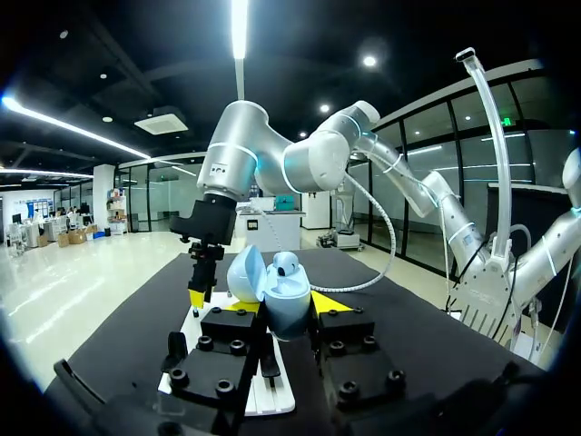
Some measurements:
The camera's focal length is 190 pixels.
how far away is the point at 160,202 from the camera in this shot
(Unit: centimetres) 460.7 centimetres.
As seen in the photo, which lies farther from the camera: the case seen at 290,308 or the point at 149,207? The point at 149,207.
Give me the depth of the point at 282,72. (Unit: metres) 2.068 metres.
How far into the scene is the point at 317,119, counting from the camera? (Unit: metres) 3.534 metres.
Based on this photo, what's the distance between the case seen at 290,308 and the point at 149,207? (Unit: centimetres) 615.4 centimetres.
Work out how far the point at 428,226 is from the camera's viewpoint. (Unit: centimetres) 232.9 centimetres.
